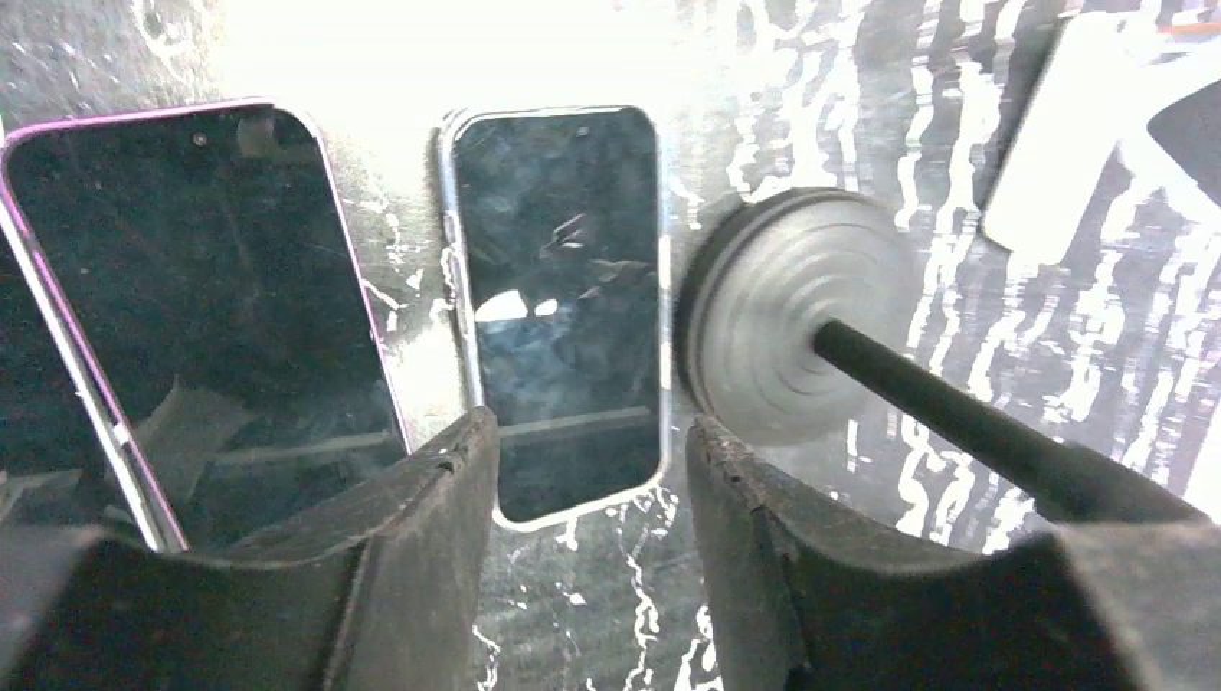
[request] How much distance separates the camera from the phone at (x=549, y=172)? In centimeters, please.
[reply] I'd say 19.9 cm.
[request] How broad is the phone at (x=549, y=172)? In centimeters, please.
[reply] I'd estimate 7.5 cm.
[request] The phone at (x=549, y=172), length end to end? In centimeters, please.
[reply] My estimate is 14.8 cm.
